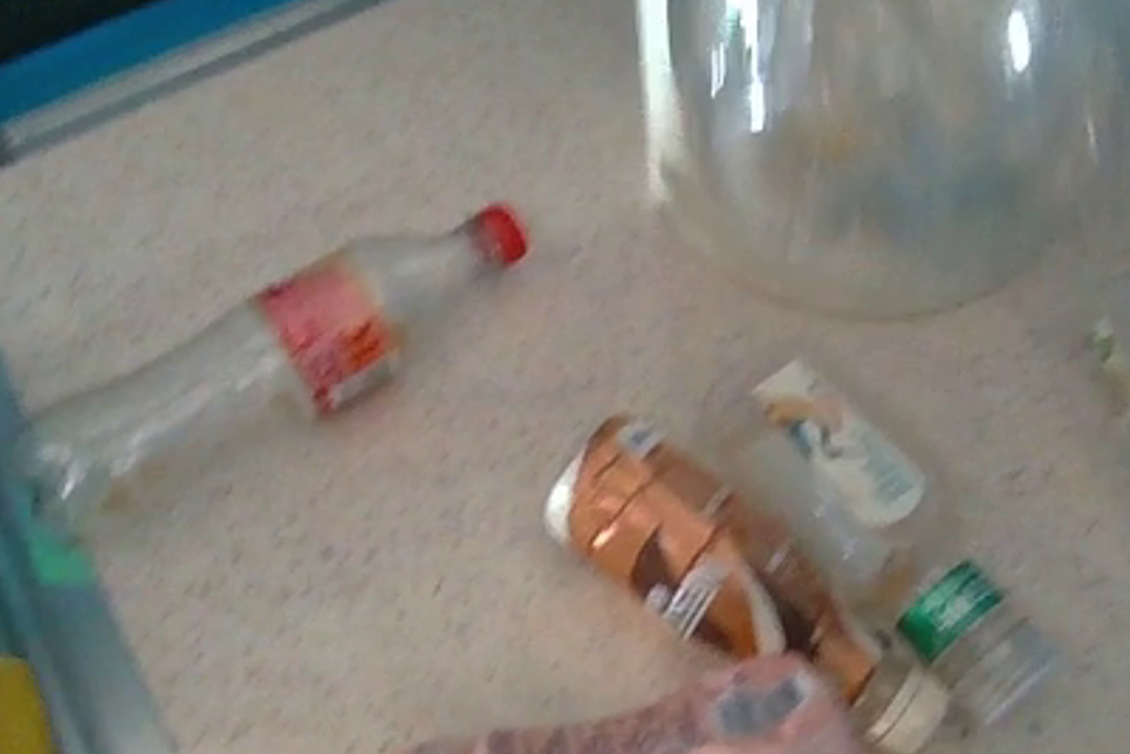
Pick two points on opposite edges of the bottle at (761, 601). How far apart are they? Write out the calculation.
Real size ≈ 16.3 cm
Endpoints: (573, 459), (934, 732)
Apparent size = √((934 − 573)² + (732 − 459)²) = 453 px
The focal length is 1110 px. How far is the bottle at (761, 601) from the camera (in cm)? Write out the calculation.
Distance from the camera = focal length × real size / apparent size = 1110 × 16.3 / 453 = 39.9 cm
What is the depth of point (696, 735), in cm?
36.0
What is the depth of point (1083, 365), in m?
0.519
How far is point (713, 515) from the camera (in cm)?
41.4
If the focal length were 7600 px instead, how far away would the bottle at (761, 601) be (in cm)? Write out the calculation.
Distance from the camera = focal length × real size / apparent size = 7600 × 16.3 / 453 = 273.5 cm
